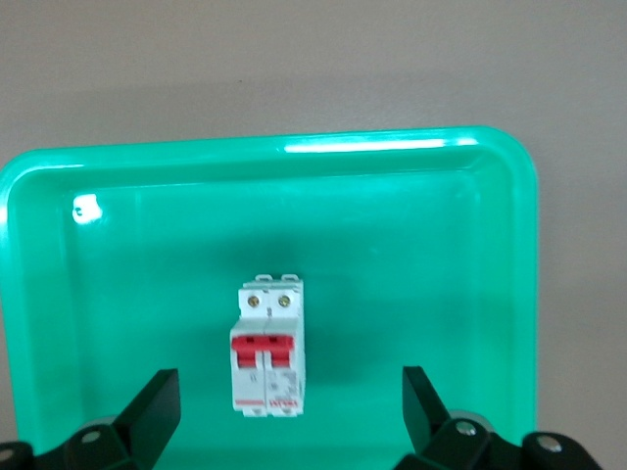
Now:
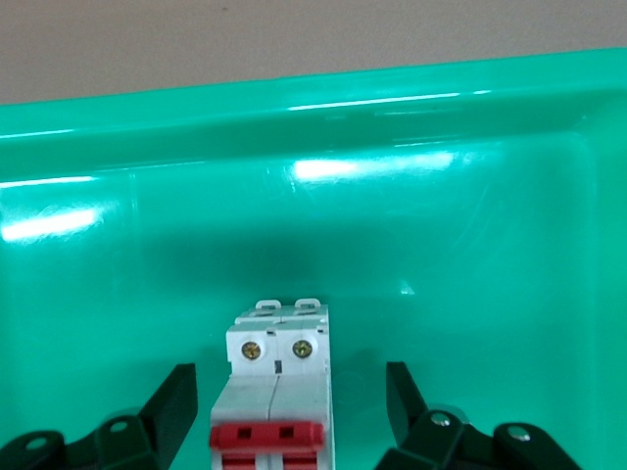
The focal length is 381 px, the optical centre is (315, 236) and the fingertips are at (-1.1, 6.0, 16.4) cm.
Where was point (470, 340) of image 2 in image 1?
[398, 304]
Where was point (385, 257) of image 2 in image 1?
[342, 248]
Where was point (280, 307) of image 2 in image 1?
[271, 279]
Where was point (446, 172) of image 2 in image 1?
[383, 194]
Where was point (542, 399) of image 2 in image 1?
[446, 346]
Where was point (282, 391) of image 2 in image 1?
[271, 323]
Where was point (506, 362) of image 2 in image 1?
[422, 320]
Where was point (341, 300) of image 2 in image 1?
[312, 276]
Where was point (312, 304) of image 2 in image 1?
[292, 277]
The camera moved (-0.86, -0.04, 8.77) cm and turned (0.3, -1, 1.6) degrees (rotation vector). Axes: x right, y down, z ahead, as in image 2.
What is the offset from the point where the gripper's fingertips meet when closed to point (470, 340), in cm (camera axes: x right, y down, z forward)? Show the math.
In image 1: (398, 304)
Lens distortion: small
With the camera's turn undone = (398, 304) rotated by (-0.3, 1, -1.6) degrees = (407, 304)
Parallax in x = 407 - 470 = -63 px
Pixels from centre = 407 - 315 = 92 px
Depth = (focal length · move right - pixels from centre · move ahead) / parallax = (381 · (-0.86) - 92 · 8.77) / (-63) = (-327.66 - 806.84) / (-63) = -1134.5 / (-63) = 18.0 cm
Right of the camera = (x - centre x) · depth / focal length = (470 - 315) · 18.0 / 381 = 7.3 cm
Down from the camera = (y - centre y) · depth / focal length = (340 - 236) · 18.0 / 381 = 4.9 cm
Offset = (right, down, depth) - fingertips = (7.3, 4.9, 18.0) - (-1.1, 6.0, 16.4) = (8.4, -1.1, 1.6) cm
Between the fingers? no
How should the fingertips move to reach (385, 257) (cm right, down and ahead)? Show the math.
In image 1: (342, 248)
Lens distortion: small
With the camera's turn undone = (342, 248) rotated by (-0.3, 1, -1.6) degrees = (349, 249)
Parallax in x = 349 - 385 = -36 px
Pixels from centre = 349 - 315 = 34 px
Depth = (focal length · move right - pixels from centre · move ahead) / parallax = (381 · (-0.86) - 34 · 8.77) / (-36) = (-327.66 - 298.18) / (-36) = -625.84 / (-36) = 17.4 cm
Right of the camera = (x - centre x) · depth / focal length = (385 - 315) · 17.4 / 381 = 3.2 cm
Down from the camera = (y - centre y) · depth / focal length = (257 - 236) · 17.4 / 381 = 1.0 cm
Offset = (right, down, depth) - fingertips = (3.2, 1.0, 17.4) - (-1.1, 6.0, 16.4) = (4.3, -5.0, 1.0) cm
Between the fingers? no
